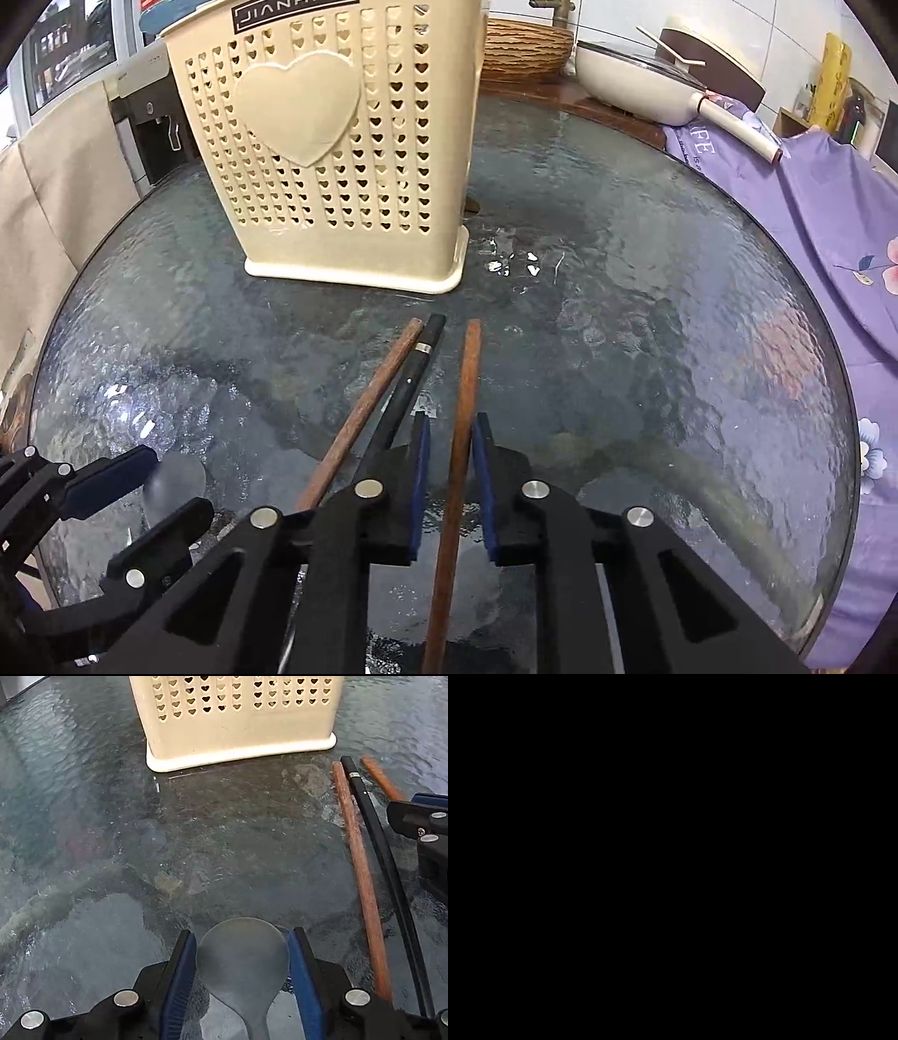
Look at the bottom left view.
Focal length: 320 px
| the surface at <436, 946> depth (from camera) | 12.1cm. |
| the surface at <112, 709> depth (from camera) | 28.2cm. |
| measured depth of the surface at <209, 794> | 19.1cm. |
